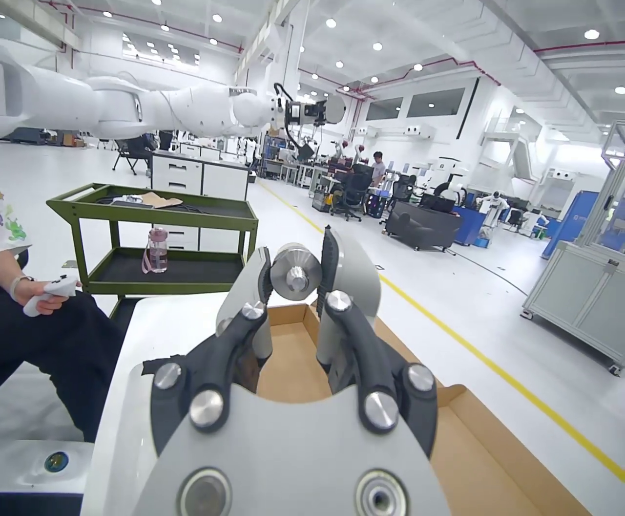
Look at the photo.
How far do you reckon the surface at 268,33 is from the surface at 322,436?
570.6 cm
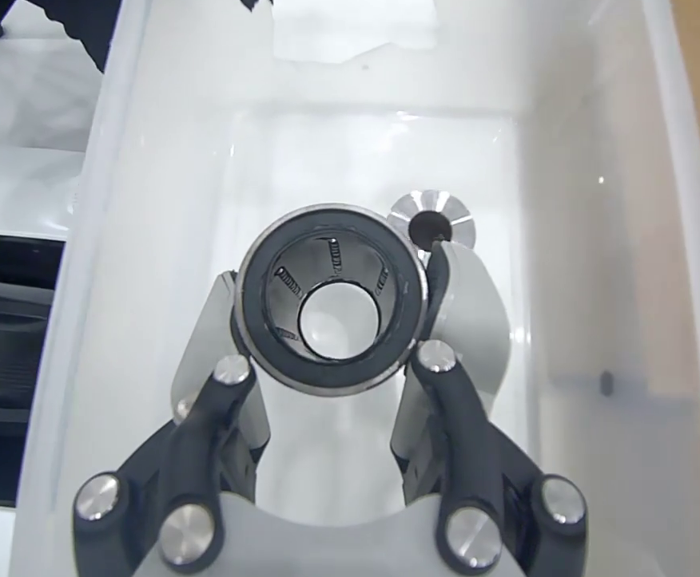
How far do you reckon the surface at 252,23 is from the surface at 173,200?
9.2 cm
